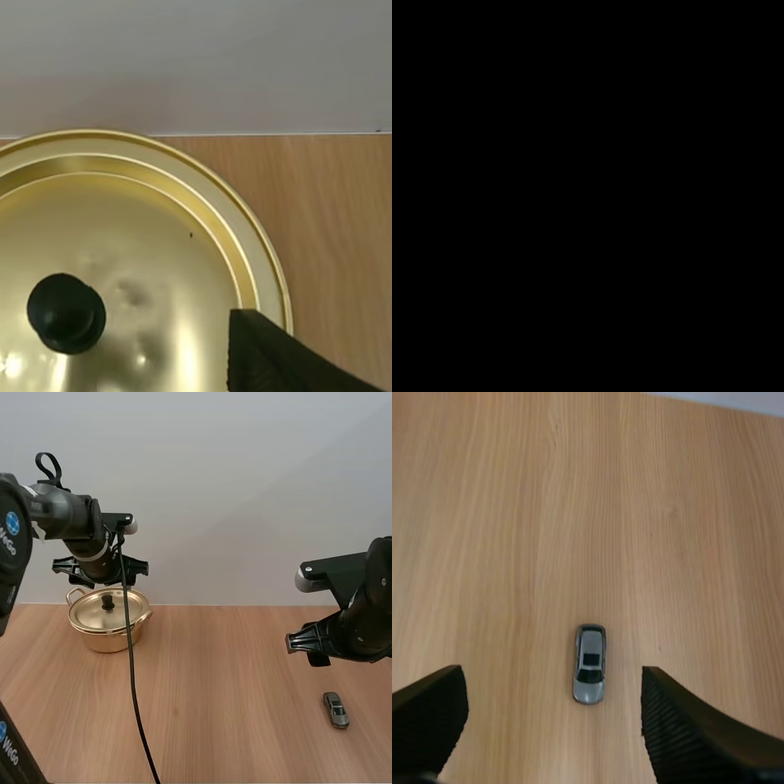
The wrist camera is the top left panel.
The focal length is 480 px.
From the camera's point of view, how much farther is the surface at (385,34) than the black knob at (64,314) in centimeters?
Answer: The offset in depth of the surface at (385,34) relative to the black knob at (64,314) is 6.1 centimetres.
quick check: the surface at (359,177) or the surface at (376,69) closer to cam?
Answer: Of the surface at (359,177) and the surface at (376,69), the lower depth value goes to the surface at (376,69).
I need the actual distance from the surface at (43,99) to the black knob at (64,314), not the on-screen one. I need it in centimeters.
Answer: distance from the surface at (43,99) to the black knob at (64,314) is roughly 13.9 centimetres
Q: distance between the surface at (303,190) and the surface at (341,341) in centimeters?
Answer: The segment joining the surface at (303,190) and the surface at (341,341) has a length of 8.8 centimetres.
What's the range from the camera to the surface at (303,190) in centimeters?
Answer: The surface at (303,190) has a depth from the camera of 29.4 centimetres.
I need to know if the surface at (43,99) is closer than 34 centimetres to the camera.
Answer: Yes.
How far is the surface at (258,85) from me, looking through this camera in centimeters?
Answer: The range from the camera to the surface at (258,85) is 26.1 centimetres.
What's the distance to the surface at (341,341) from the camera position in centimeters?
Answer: The distance between the camera and the surface at (341,341) comes out to 26.2 centimetres.
